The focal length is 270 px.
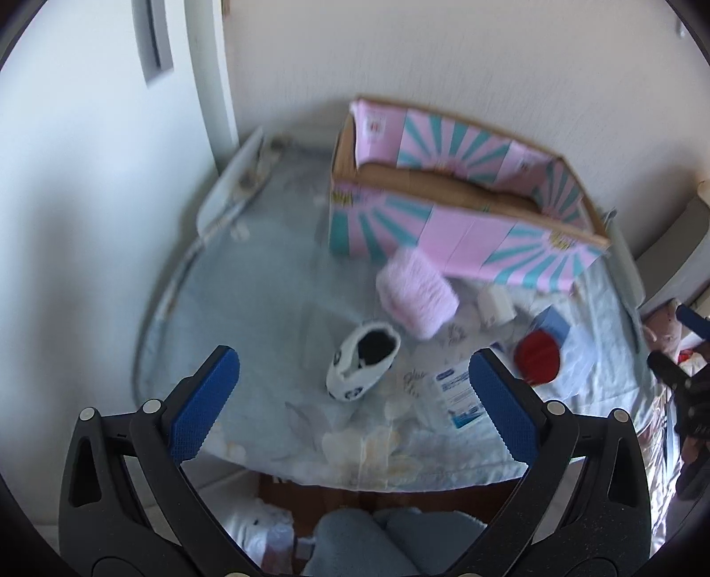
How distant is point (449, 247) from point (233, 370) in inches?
9.30

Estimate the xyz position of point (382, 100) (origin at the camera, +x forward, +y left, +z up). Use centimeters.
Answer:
(28.5, -3.7, 24.3)

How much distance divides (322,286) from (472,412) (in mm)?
188

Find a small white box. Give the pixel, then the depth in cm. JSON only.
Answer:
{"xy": [497, 304], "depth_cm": 26.3}

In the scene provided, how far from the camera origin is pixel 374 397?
219 mm

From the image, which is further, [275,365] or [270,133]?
[270,133]

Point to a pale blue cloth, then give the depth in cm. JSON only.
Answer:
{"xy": [266, 275], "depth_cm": 27.1}

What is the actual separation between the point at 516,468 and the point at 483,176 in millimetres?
384

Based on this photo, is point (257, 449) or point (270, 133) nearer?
point (257, 449)

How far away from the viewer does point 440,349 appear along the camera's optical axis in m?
0.246

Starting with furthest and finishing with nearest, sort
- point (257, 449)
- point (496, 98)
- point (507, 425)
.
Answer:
1. point (496, 98)
2. point (257, 449)
3. point (507, 425)

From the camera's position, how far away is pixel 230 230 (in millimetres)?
290

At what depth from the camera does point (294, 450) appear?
18.8cm

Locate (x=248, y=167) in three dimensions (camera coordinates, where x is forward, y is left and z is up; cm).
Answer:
(31.6, 13.9, 16.4)

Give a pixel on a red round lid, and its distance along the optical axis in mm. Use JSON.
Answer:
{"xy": [537, 355], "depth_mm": 226}

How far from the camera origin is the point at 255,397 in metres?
0.208

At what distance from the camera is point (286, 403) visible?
0.208 metres

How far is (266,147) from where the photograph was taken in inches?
12.87

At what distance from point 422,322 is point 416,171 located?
0.230 m

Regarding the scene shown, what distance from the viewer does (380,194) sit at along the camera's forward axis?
0.214 metres
